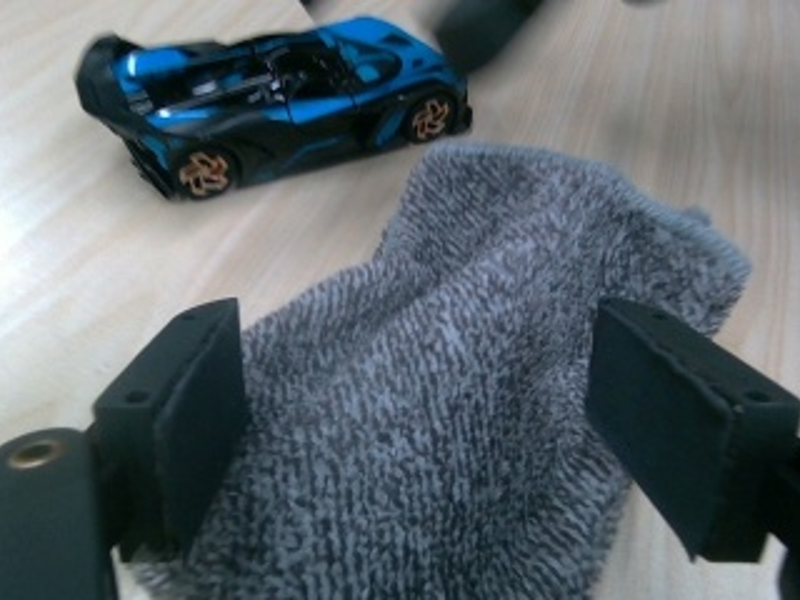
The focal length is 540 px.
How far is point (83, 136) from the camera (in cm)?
21.7
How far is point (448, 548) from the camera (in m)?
0.092
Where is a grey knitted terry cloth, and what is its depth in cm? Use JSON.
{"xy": [426, 481], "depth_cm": 9.4}
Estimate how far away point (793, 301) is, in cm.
17.6
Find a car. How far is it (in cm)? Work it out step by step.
Location: (258, 108)
Endpoints: (101, 121), (465, 95)
Apparent size = sqrt((465 - 101)**2 + (121 - 95)**2) = 365 px
Actual size ~ 13.4 cm
Depth = focal length * actual size / apparent size = 540 * 13.4 / 365 = 19.8 cm
